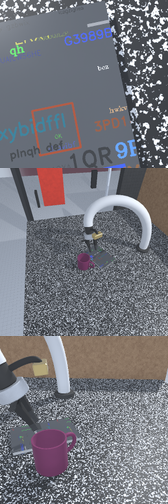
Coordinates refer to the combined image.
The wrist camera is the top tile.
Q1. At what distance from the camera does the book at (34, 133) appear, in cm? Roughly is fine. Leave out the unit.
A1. 18

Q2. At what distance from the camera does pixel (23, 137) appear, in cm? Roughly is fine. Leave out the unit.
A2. 18

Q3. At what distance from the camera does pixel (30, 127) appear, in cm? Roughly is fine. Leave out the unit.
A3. 18

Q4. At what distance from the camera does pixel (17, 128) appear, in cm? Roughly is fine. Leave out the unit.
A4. 19

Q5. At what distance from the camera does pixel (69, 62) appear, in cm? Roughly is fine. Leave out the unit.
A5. 19

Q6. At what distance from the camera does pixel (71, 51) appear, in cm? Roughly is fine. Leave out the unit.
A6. 19

